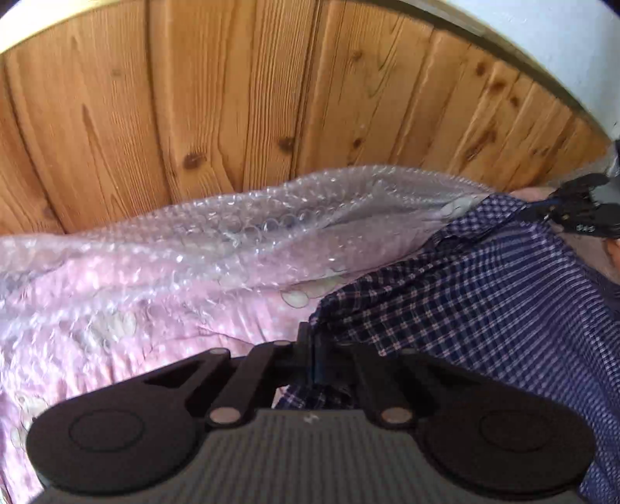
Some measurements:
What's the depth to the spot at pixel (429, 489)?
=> 1.4 inches
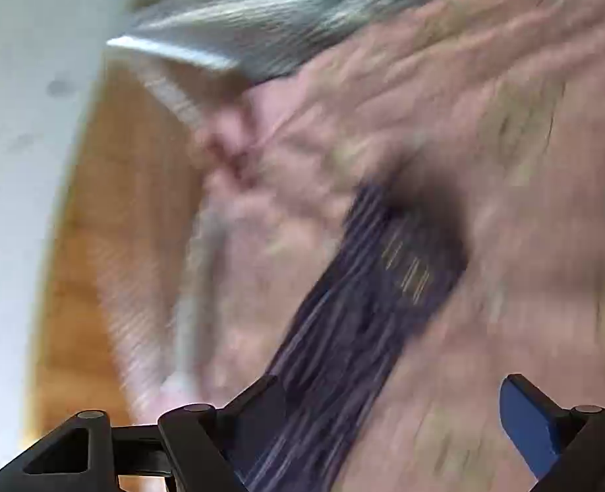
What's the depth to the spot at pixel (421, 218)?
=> 10.6 inches
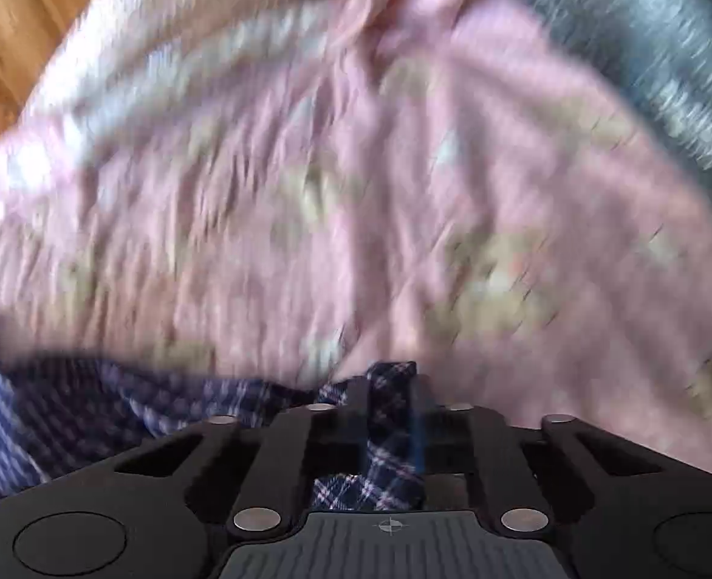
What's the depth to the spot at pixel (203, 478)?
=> 2.6 inches
